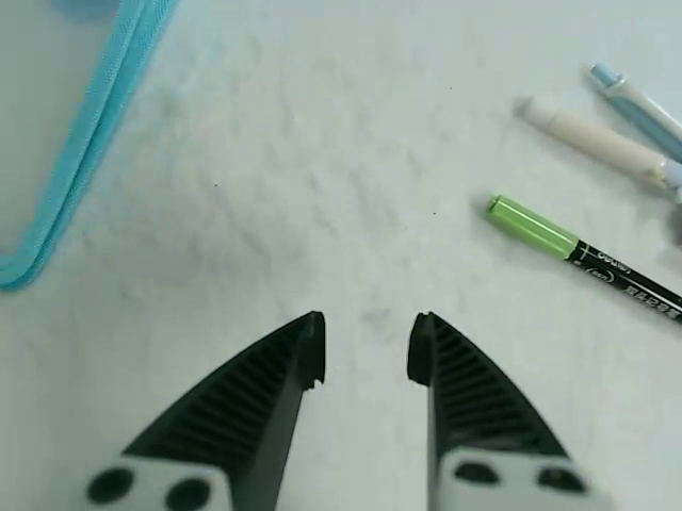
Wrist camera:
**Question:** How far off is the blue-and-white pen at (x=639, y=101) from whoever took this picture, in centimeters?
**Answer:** 22.7

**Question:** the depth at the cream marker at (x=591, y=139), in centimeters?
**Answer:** 22.5

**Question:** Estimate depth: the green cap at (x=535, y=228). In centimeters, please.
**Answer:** 21.1

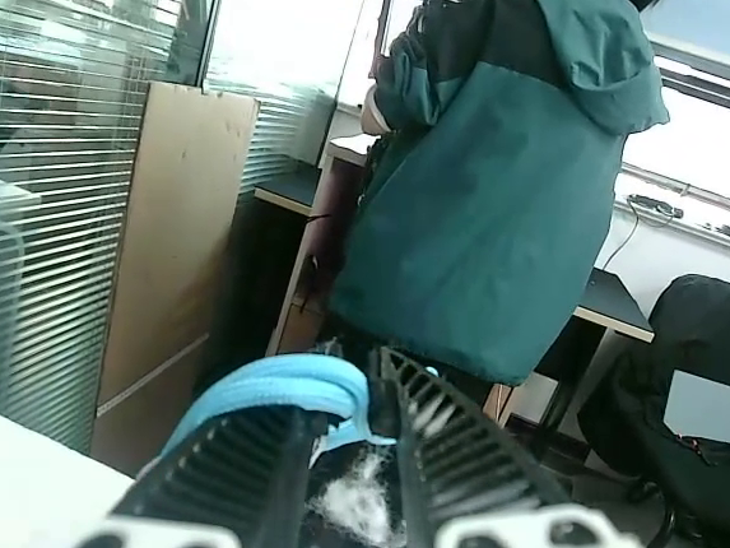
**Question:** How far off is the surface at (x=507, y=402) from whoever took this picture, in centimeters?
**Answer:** 125.7

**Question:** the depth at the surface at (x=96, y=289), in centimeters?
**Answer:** 114.7

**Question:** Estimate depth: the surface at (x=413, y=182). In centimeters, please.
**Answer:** 97.8

